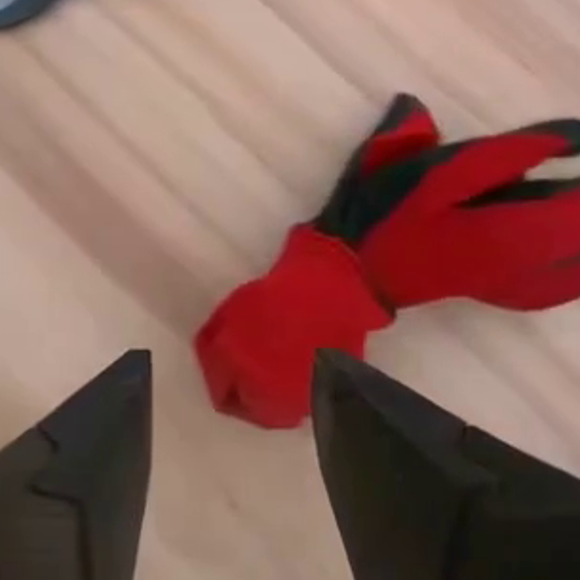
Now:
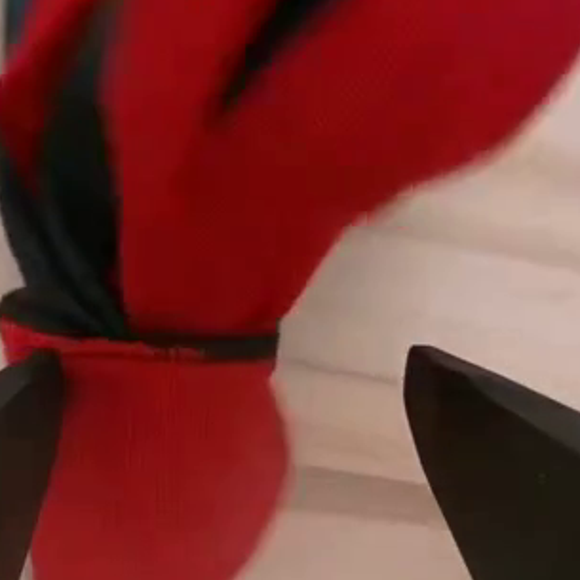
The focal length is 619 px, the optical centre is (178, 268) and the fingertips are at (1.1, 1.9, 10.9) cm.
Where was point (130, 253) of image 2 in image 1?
[374, 235]
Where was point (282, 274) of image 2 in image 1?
[419, 290]
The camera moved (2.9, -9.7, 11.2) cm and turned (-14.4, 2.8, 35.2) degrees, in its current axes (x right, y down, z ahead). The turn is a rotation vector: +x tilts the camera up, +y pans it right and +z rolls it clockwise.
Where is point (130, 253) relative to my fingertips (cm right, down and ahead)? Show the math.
In image 1: (374, 235)
Lens distortion: small
With the camera's turn undone = (374, 235) rotated by (14.4, -2.8, -35.2) degrees = (249, -22)
Parallax in y = -22 - 253 = -275 px
Pixels from centre = -22 - 268 = -290 px
Depth = (focal length * move down - pixels from centre * move ahead) / parallax = (619 * (-9.7) - (-290) * 11.2) / (-275) = (-6004.3 - (-3248)) / (-275) = -2756.3 / (-275) = 10.0 cm
Right of the camera = (x - centre x) * depth / focal length = (130 - 178) * 10.0 / 619 = -0.8 cm
Down from the camera = (y - centre y) * depth / focal length = (253 - 268) * 10.0 / 619 = -0.2 cm
From the fingertips = (right, down, depth) - fingertips = (-0.8, -0.2, 10.0) - (1.1, 1.9, 10.9) = (-1.9, -2.1, -0.9) cm
Is that point where the fingertips would close? no
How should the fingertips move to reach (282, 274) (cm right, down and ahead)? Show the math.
In image 1: (419, 290)
Lens distortion: small
With the camera's turn undone = (419, 290) rotated by (14.4, -2.8, -35.2) degrees = (318, 2)
Parallax in y = 2 - 274 = -272 px
Pixels from centre = 2 - 268 = -266 px
Depth = (focal length * move down - pixels from centre * move ahead) / parallax = (619 * (-9.7) - (-266) * 11.2) / (-272) = (-6004.3 - (-2979.2)) / (-272) = -3025.1 / (-272) = 11.1 cm
Right of the camera = (x - centre x) * depth / focal length = (282 - 178) * 11.1 / 619 = 1.9 cm
Down from the camera = (y - centre y) * depth / focal length = (274 - 268) * 11.1 / 619 = 0.1 cm
From the fingertips = (right, down, depth) - fingertips = (1.9, 0.1, 11.1) - (1.1, 1.9, 10.9) = (0.8, -1.8, 0.2) cm
Is that point where the fingertips would close? maybe
